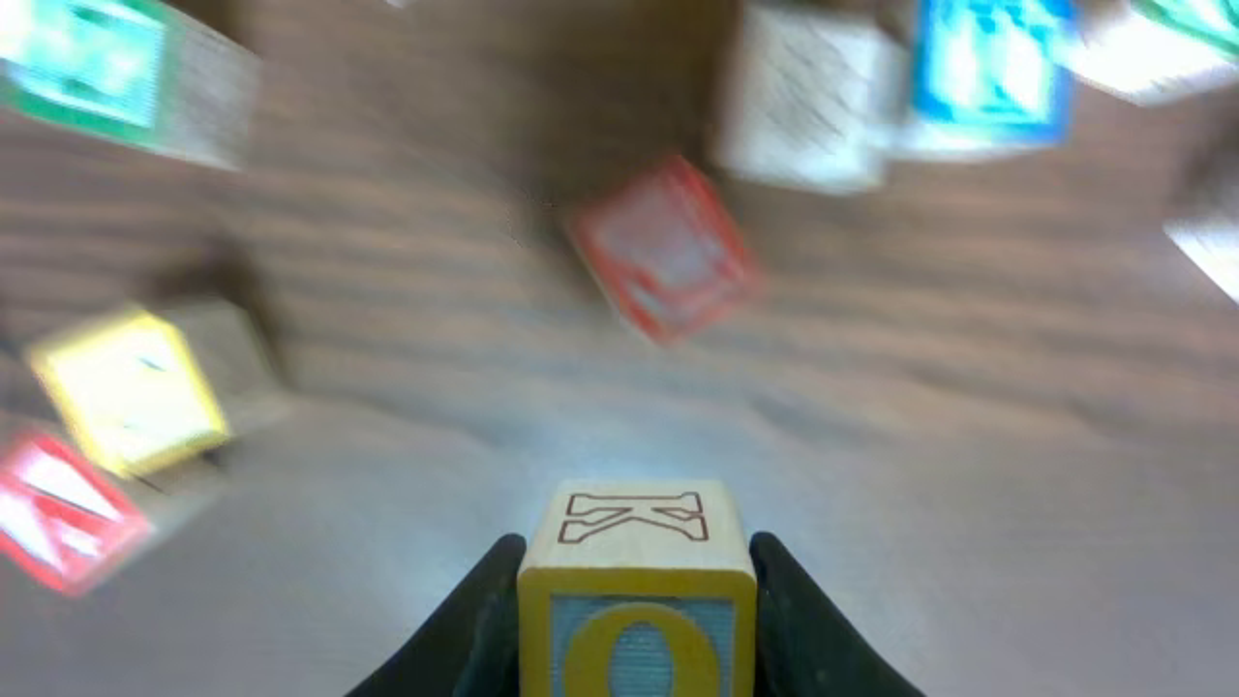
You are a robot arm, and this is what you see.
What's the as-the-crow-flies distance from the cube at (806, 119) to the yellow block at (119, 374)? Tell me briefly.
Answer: The cube at (806, 119) and the yellow block at (119, 374) sit about 161 mm from each other.
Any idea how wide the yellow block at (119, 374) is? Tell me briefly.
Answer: The yellow block at (119, 374) measures 33 mm across.
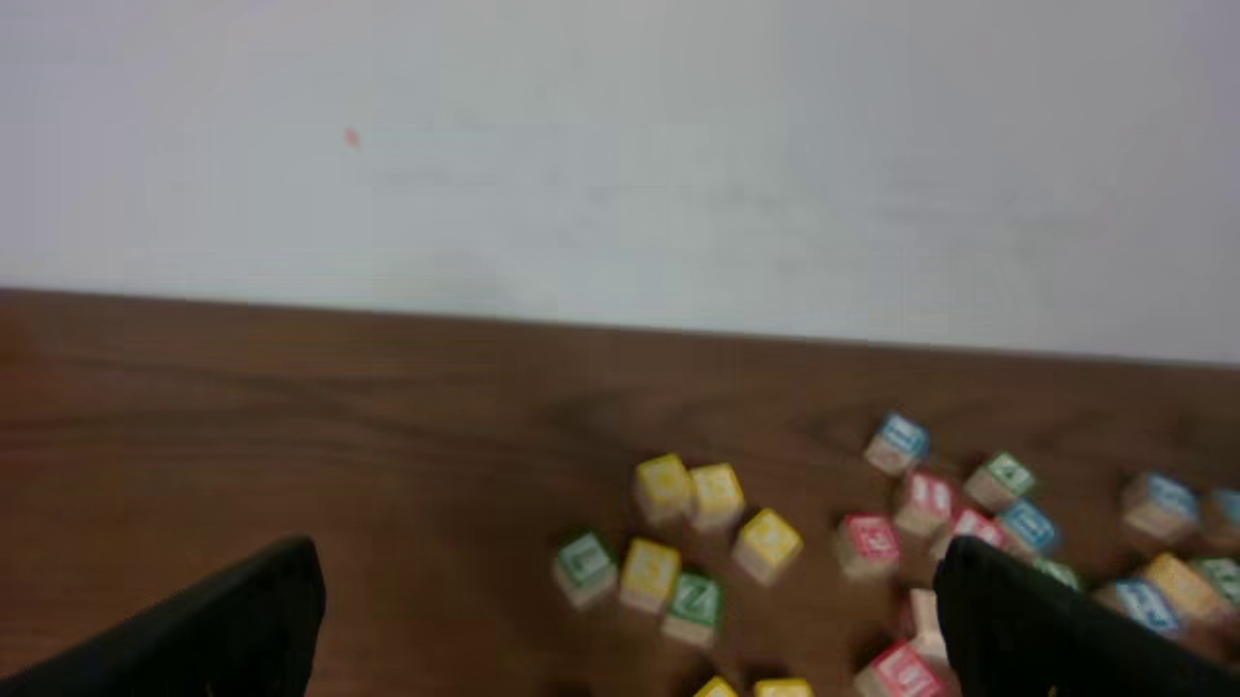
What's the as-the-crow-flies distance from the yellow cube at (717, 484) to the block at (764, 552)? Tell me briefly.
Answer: The yellow cube at (717, 484) and the block at (764, 552) sit about 55 mm from each other.
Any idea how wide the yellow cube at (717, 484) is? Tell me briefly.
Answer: The yellow cube at (717, 484) measures 35 mm across.
